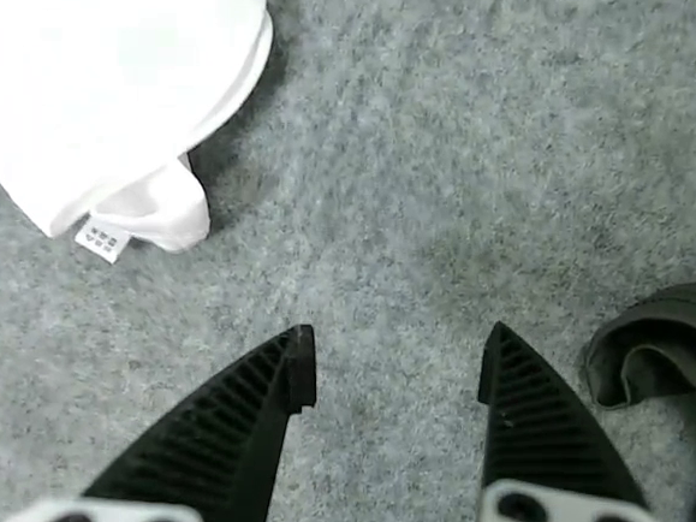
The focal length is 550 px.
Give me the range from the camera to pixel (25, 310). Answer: 18.4 cm
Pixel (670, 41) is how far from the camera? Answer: 16.6 cm
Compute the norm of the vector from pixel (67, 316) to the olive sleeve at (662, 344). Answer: 18.7 cm
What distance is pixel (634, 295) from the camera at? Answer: 17.9 cm
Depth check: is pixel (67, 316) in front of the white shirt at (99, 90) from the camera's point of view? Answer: No
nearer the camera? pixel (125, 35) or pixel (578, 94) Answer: Pixel (125, 35)
